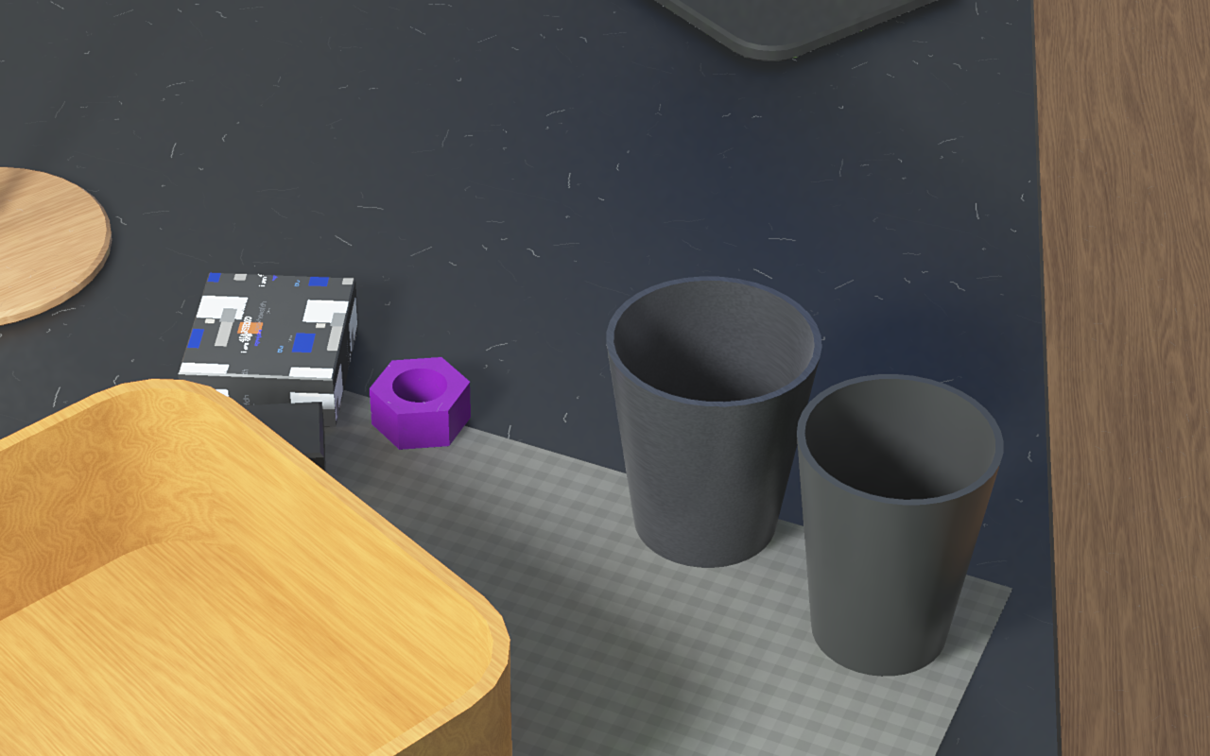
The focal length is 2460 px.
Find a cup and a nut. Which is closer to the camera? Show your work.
Cup: pixel (889, 545), depth ≈ 92.2 cm
Nut: pixel (420, 403), depth ≈ 107.7 cm
Depths: 92.2 < 107.7
Closer: cup
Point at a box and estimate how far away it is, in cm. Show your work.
Location: (274, 339)
Edges: (195, 320), (351, 355)
Size in pixels = √((351 − 195)² + (355 − 320)²) = 160 px
Real size ≈ 7.2 cm
Distance = focal length × real size / size in pixels = 2460 × 7.2 / 160 = 110.7 cm
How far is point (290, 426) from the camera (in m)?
1.062
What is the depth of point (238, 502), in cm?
99.7
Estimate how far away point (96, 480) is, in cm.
99.1
